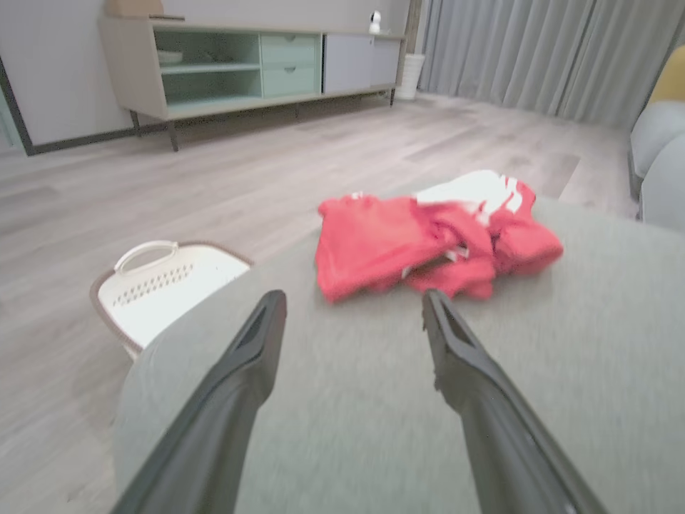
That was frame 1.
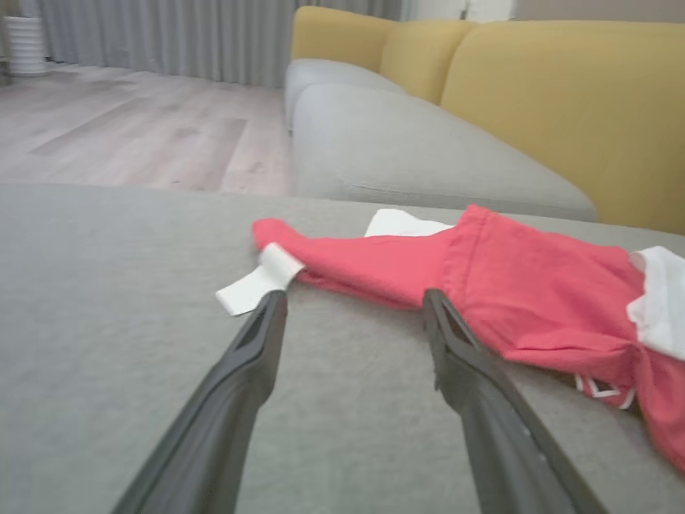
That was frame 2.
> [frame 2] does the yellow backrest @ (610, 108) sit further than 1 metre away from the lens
No.
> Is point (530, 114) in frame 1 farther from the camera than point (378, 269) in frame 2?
Yes.
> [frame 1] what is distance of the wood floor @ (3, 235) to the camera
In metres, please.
1.00 metres.
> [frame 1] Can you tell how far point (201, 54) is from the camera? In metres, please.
1.73 metres.
